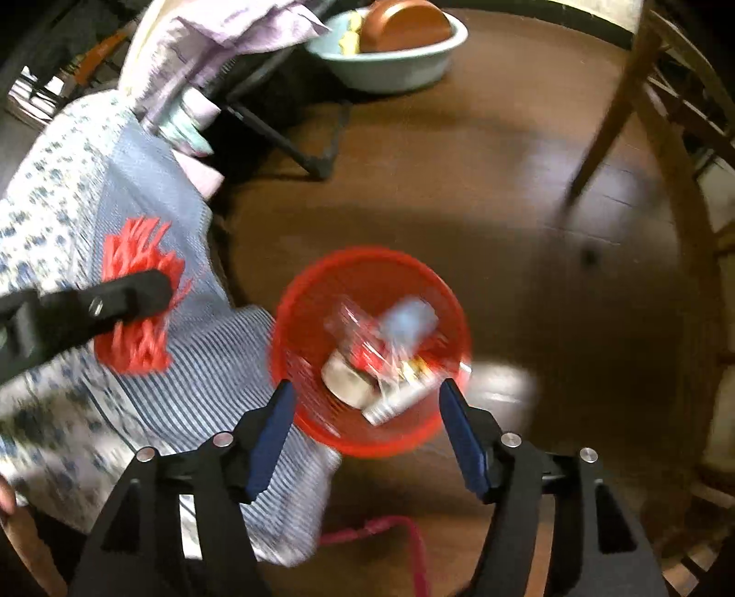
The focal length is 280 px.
[request] For this image, is the round red plastic basket seen at x=322, y=413 less than 580mm away from the camera?
[reply] yep
[request] Between the spot at x=349, y=301 and the spot at x=234, y=328, which is at greater depth?
[reply] the spot at x=349, y=301
[request] the depth at the spot at x=150, y=187?
[reply] 303mm
[request] Find the difference in distance from the camera, the spot at x=348, y=263 versus the spot at x=283, y=532.
[reply] 119mm
[request] what is distance of the spot at x=406, y=476 to the camera
[reply] 399mm
[request] Depth reading at the spot at x=230, y=189?
[reply] 619mm
[request] Not the pixel distance, the real one: how far is the round red plastic basket seen at x=322, y=413 from the spot at x=234, y=328?
[reply] 138mm
[request] The spot at x=348, y=263 and the spot at x=230, y=189: distance?
[reply] 535mm
